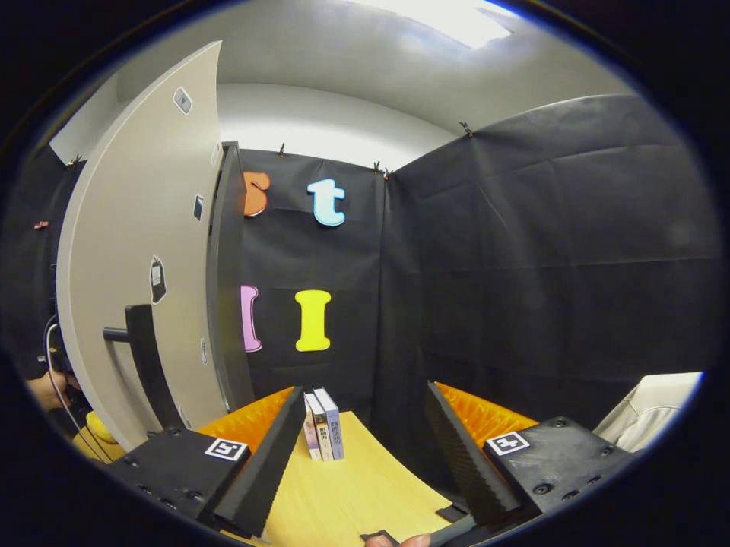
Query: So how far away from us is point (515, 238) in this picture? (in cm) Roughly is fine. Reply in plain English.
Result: In this image, the depth of point (515, 238) is roughly 54 centimetres.
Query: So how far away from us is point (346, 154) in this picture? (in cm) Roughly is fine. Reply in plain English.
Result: In this image, the depth of point (346, 154) is roughly 107 centimetres.
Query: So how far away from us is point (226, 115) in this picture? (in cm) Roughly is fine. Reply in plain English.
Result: In this image, the depth of point (226, 115) is roughly 86 centimetres.
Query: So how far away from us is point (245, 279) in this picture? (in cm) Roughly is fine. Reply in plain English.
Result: In this image, the depth of point (245, 279) is roughly 78 centimetres.
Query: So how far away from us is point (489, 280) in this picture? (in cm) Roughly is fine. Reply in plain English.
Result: In this image, the depth of point (489, 280) is roughly 59 centimetres.
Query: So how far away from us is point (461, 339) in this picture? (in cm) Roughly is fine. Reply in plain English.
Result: In this image, the depth of point (461, 339) is roughly 65 centimetres.
